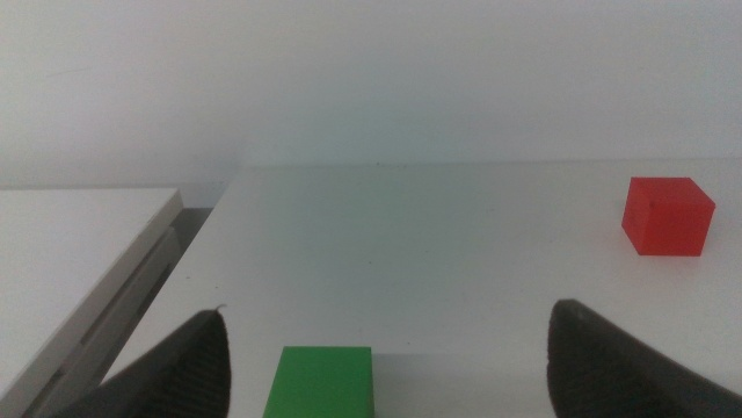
required vertical fingertip shift to the small matte bright-green cube at pixel (322, 381), wrist frame (centimeters; use signs: + is down): 11
the small matte bright-green cube at pixel (322, 381) offset from gripper (L/R) (centimeters; use signs: + is right): -3
the small matte bright-green cube at pixel (322, 381) ahead of fingertips along the tool axis (centimeters): 12
tool tip to the red cube at pixel (668, 210) along axis (centimeters): 30
lateral correction for the red cube at pixel (668, 210): right
